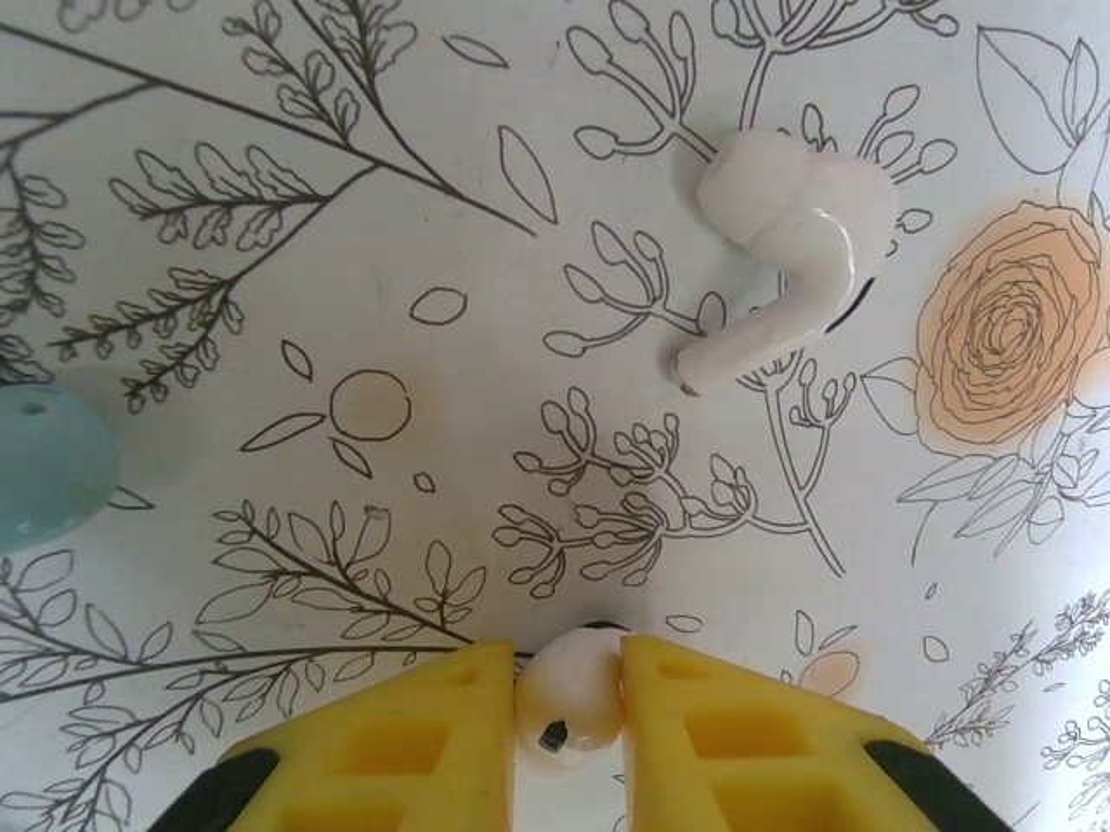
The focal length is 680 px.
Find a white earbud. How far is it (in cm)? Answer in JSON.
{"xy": [810, 215], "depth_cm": 7.6}
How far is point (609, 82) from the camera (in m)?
0.073
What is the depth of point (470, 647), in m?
0.088
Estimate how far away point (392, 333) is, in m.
0.075
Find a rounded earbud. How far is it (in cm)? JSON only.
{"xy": [568, 706], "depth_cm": 8.7}
